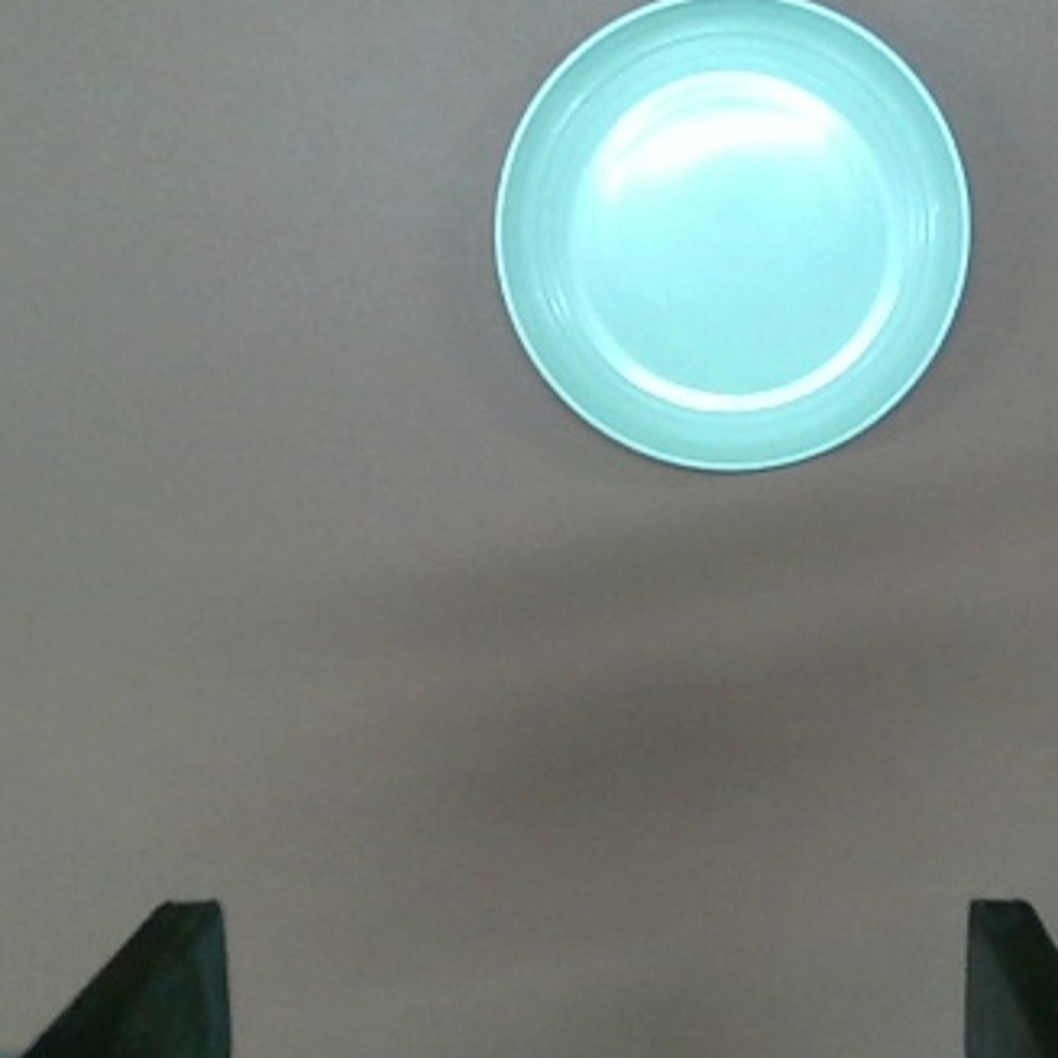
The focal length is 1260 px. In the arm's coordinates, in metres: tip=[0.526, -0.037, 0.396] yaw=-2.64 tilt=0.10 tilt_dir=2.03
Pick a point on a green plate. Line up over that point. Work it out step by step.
Green plate: at (729, 195)
Spot straight below the gripper: (659, 434)
Gap right in the picture ≈ 0.033 m
Gap up in the picture ≈ 0.099 m
Picture right, in the arm's axes = (cos(yaw), sin(yaw)) = (cos(-2.64), sin(-2.64)) = (-0.877, -0.481)
Picture up, in the arm's axes = (-sin(yaw), cos(yaw)) = (0.481, -0.877)
Move = gap right × picture right + gap up × picture up = 0.033 × (-0.877, -0.481) + 0.099 × (0.481, -0.877) = (0.019, -0.103) m
New position = tip + move = (0.526, -0.037) + (0.019, -0.103) = (0.545, -0.140) m
Distance to move = √(0.019² + (-0.103)²) = 0.105 m
Lined up before moving (within 0.02 m)? 0.105 ≥ 0.02, so no
